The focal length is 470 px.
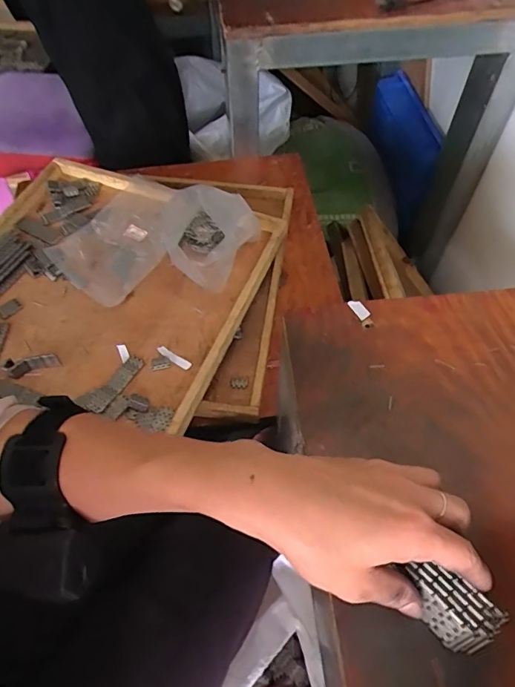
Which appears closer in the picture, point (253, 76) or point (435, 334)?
point (435, 334)

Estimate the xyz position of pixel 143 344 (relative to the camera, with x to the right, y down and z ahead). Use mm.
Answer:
(-145, 1, 598)

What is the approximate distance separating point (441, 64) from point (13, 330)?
103.3 centimetres

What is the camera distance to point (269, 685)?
2.153ft

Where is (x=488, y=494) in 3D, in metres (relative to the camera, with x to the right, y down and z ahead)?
(0.153, 0.100, 0.310)

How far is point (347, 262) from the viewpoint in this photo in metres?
0.948

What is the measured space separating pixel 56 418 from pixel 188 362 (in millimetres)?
301

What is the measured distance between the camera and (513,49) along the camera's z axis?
0.735 m

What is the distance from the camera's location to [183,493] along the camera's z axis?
23.8 cm

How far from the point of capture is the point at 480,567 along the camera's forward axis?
0.807ft

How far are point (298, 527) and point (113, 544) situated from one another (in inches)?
12.41

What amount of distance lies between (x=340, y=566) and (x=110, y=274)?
0.558m

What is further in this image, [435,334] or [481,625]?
[435,334]

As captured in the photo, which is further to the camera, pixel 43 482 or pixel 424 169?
pixel 424 169

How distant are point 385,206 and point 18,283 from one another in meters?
0.925

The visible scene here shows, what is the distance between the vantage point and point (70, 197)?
0.742 meters

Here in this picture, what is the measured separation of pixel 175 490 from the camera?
0.239 meters

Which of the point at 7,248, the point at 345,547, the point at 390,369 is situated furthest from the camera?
the point at 7,248

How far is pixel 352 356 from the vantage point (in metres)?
0.364

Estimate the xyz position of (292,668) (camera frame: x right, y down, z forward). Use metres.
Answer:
(0.050, 0.464, 0.670)

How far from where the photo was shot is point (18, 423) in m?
0.281

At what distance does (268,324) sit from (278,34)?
41.7 cm

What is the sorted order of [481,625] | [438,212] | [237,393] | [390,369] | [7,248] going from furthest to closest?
[438,212] > [7,248] > [237,393] > [390,369] > [481,625]
